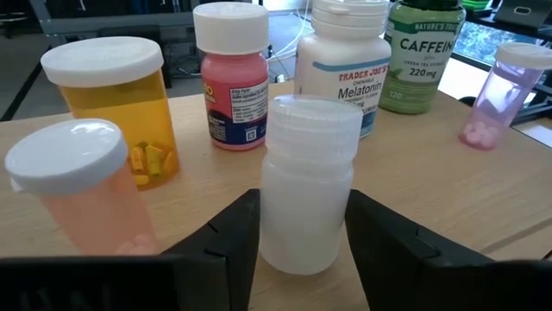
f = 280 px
### Which one's further back, pixel (309, 41) or the pale orange bottle at pixel (82, 190)?
(a) pixel (309, 41)
(b) the pale orange bottle at pixel (82, 190)
a

### Which one's further back, pixel (364, 263) or pixel (121, 22)?
(a) pixel (364, 263)
(b) pixel (121, 22)
b

### Which one's further back, pixel (524, 137) or pixel (253, 107)?
(a) pixel (253, 107)
(b) pixel (524, 137)
b

